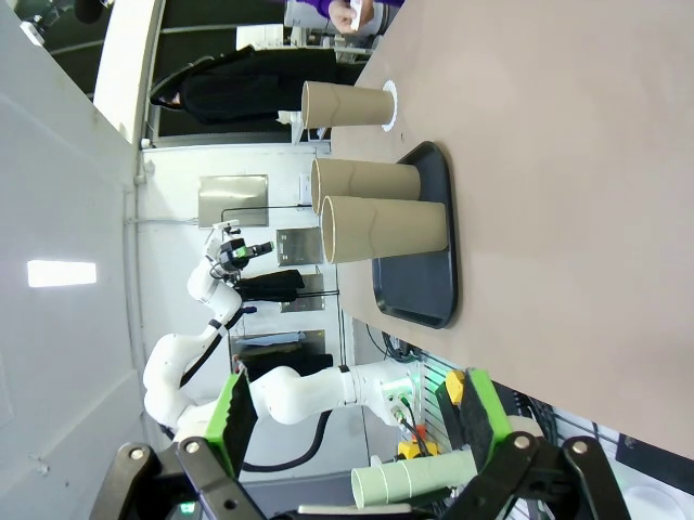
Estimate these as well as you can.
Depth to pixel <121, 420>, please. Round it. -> 307 cm
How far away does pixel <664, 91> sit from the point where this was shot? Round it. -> 18 cm
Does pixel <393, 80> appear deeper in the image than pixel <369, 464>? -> Nope
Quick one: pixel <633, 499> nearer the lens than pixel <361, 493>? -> Yep
